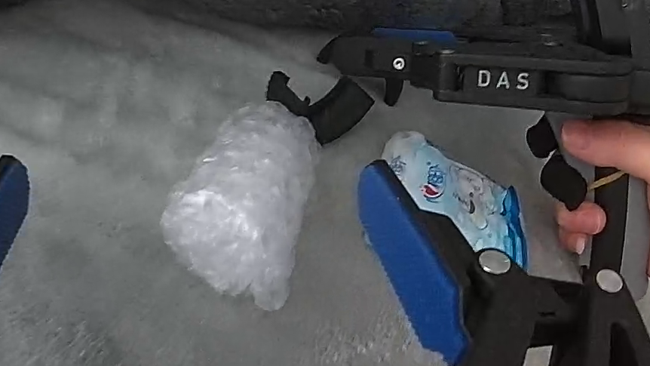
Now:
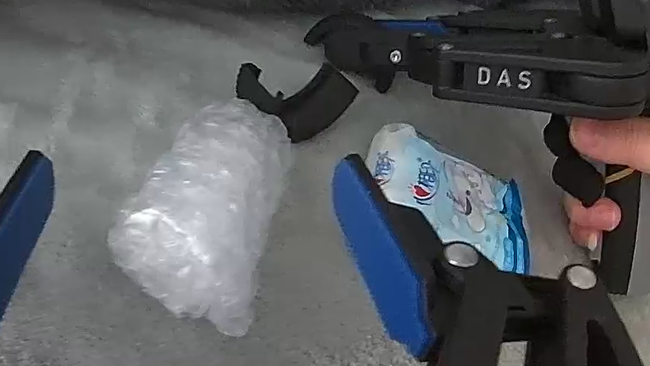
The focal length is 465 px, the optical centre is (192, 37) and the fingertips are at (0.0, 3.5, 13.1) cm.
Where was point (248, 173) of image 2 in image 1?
[286, 163]
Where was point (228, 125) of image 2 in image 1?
[264, 123]
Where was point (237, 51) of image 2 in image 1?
[263, 61]
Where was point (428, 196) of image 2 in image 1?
[437, 195]
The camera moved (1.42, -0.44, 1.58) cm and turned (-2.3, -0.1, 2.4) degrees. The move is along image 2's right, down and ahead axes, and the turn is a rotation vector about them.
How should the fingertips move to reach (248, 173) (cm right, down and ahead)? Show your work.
Match in image 1: (286, 163)
Lens distortion: small
With the camera's turn undone = (286, 163) rotated by (2.3, 0.1, -2.4) degrees = (291, 139)
Disparity in x = 291 - 248 = 43 px
Pixels from centre = 291 - 192 = 99 px
Depth = (focal length · move right - pixels from centre · move ahead) / disparity = (465 · 1.42 - 99 · 1.58) / 43 = (660.3 - 156.42) / 43 = 503.88 / 43 = 11.7 cm
Right of the camera = (x - centre x) · depth / focal length = (248 - 192) · 11.7 / 465 = 1.4 cm
Down from the camera = (y - centre y) · depth / focal length = (173 - 37) · 11.7 / 465 = 3.4 cm
From the fingertips = (right, down, depth) - fingertips = (1.4, 3.4, 11.7) - (0.0, 3.5, 13.1) = (1.4, -0.1, -1.4) cm
Is that point where the fingertips would close? yes
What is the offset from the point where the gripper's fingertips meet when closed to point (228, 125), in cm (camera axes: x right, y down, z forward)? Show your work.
Match in image 1: (264, 123)
Lens distortion: small
With the camera's turn undone = (264, 123) rotated by (2.3, 0.1, -2.4) degrees = (267, 101)
Disparity in x = 267 - 228 = 39 px
Pixels from centre = 267 - 192 = 75 px
Depth = (focal length · move right - pixels from centre · move ahead) / disparity = (465 · 1.42 - 75 · 1.58) / 39 = (660.3 - 118.5) / 39 = 541.8 / 39 = 13.9 cm
Right of the camera = (x - centre x) · depth / focal length = (228 - 192) · 13.9 / 465 = 1.1 cm
Down from the camera = (y - centre y) · depth / focal length = (125 - 37) · 13.9 / 465 = 2.6 cm
From the fingertips = (right, down, depth) - fingertips = (1.1, 2.6, 13.9) - (0.0, 3.5, 13.1) = (1.1, -0.9, 0.8) cm
Is that point where the fingertips would close? maybe
